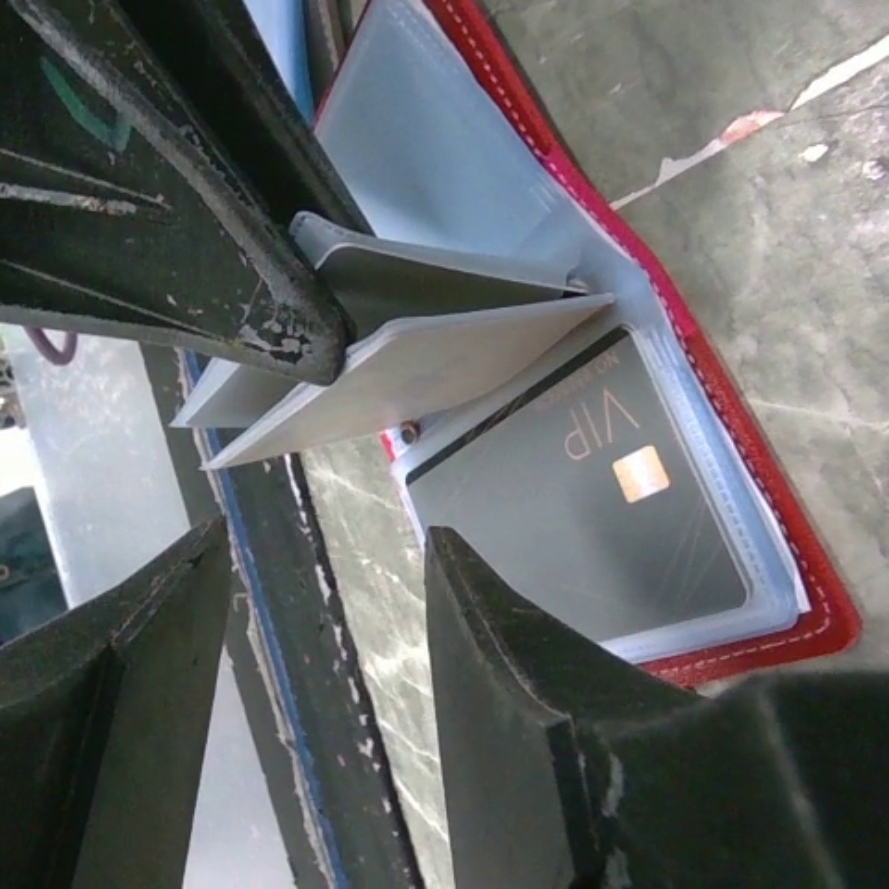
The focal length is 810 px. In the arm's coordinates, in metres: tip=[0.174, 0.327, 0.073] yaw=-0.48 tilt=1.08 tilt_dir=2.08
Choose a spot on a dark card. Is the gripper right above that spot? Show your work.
Dark card: pixel (565, 486)
Spot straight below the gripper: (529, 480)
Gap right in the picture ≈ 0.010 m
Gap up in the picture ≈ 0.003 m
Picture right, in the arm's axes = (cos(yaw), sin(yaw)) = (cos(-0.48), sin(-0.48)) = (0.887, -0.462)
Picture up, in the arm's axes = (-sin(yaw), cos(yaw)) = (0.462, 0.887)
Move = gap right × picture right + gap up × picture up = 0.010 × (0.887, -0.462) + 0.003 × (0.462, 0.887) = (0.010, -0.002) m
Goal = tip + move = (0.174, 0.327) + (0.010, -0.002) = (0.184, 0.325) m
Distance to move = √(0.010² + (-0.002)²) = 0.010 m
Lined up (within 0.02 m)? 0.010 < 0.02, so yes
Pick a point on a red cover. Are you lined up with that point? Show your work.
Red cover: pixel (826, 628)
Spot straight below the gripper: (529, 480)
Gap right in the picture ≈ 0.062 m
Gap up in the picture ≈ -0.005 m
Picture right, in the arm's axes = (cos(yaw), sin(yaw)) = (cos(-0.48), sin(-0.48)) = (0.887, -0.462)
Picture up, in the arm's axes = (-sin(yaw), cos(yaw)) = (0.462, 0.887)
Move = gap right × picture right + gap up × picture up = 0.062 × (0.887, -0.462) + (-0.005) × (0.462, 0.887) = (0.053, -0.033) m
Goal = tip + move = (0.174, 0.327) + (0.053, -0.033) = (0.227, 0.294) m
Distance to move = √(0.053² + (-0.033)²) = 0.062 m
Lined up (within 0.02 m)? 0.062 ≥ 0.02, so no
